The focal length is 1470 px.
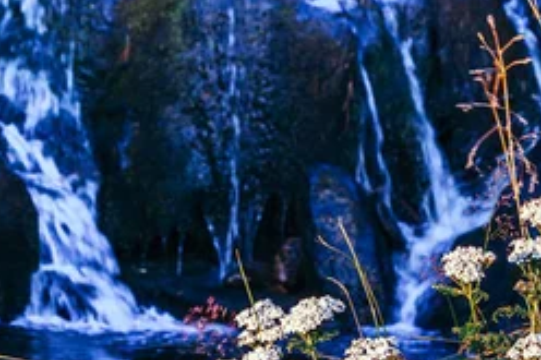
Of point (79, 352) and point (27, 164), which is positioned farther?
point (27, 164)

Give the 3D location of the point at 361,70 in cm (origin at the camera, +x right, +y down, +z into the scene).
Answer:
(61, -73, 987)

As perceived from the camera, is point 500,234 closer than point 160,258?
Yes

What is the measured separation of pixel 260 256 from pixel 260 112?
97 cm

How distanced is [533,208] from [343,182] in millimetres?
6633

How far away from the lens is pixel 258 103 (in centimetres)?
969

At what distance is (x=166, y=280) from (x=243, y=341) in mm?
6467

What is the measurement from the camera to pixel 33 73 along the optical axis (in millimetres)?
9647

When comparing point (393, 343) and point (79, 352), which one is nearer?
point (393, 343)

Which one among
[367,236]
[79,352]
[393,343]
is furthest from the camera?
[367,236]

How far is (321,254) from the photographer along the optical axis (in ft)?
29.4

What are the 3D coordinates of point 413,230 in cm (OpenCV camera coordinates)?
(94, 33, 959)

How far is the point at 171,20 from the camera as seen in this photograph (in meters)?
9.81

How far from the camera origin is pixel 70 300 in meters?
8.73

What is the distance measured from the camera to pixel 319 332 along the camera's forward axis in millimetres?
2688

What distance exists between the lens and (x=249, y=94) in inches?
382

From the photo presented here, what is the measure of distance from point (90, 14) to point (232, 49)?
0.97 m

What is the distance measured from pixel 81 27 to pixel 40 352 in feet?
9.51

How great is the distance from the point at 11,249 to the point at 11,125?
1.21 metres

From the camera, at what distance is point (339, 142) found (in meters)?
9.73

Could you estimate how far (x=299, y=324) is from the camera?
2527 mm

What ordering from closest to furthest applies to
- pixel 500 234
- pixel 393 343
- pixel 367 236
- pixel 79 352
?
pixel 393 343 < pixel 500 234 < pixel 79 352 < pixel 367 236

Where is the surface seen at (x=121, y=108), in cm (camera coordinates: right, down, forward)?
(-98, -47, 968)
